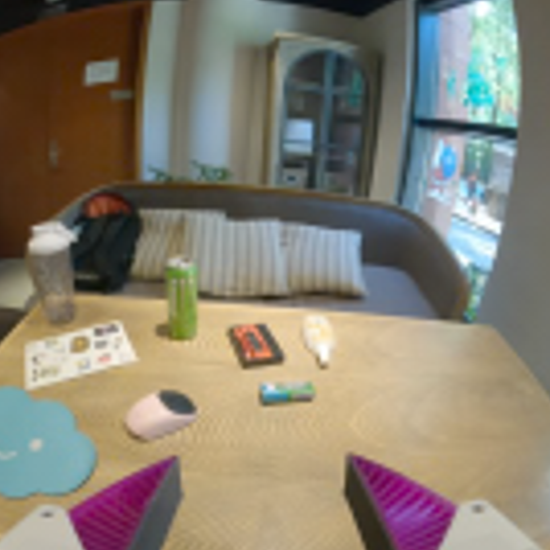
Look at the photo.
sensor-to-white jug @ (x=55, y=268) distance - 62.5 cm
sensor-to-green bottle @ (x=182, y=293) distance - 63.7 cm
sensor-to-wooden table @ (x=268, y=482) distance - 39.7 cm
